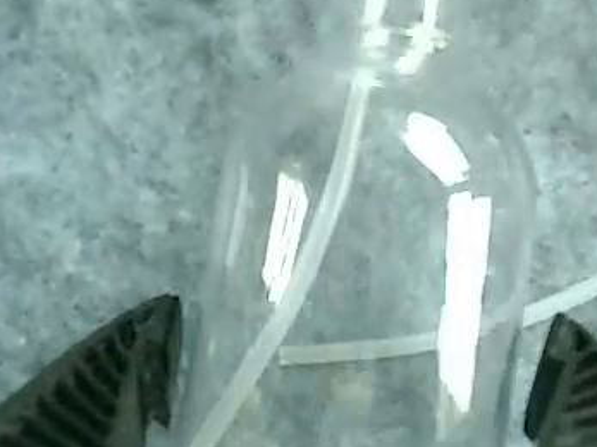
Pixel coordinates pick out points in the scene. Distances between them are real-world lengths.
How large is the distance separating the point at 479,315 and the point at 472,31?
48 mm

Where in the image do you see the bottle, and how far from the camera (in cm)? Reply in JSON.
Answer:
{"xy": [372, 232], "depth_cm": 12.2}

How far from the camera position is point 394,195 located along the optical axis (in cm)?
12.2

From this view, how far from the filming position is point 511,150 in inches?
5.31

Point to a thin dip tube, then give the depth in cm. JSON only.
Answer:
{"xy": [322, 222], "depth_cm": 12.0}

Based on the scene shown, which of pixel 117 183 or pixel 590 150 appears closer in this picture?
pixel 117 183

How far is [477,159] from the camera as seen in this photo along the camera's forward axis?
13.0 cm

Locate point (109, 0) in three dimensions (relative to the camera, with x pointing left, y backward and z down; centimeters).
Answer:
(2.9, -11.8, -3.5)

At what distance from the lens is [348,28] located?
5.04 inches

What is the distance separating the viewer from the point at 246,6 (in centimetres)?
12.3

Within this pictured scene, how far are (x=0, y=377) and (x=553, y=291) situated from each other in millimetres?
92

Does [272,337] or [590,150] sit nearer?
[272,337]

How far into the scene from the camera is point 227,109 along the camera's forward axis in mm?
123

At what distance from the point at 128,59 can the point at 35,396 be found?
5.2 centimetres

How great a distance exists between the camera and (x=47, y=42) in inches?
4.54

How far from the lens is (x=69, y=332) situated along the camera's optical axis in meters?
0.118

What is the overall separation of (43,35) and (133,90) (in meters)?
0.016

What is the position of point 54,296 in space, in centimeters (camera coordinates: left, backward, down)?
(3.7, -11.7, 1.1)
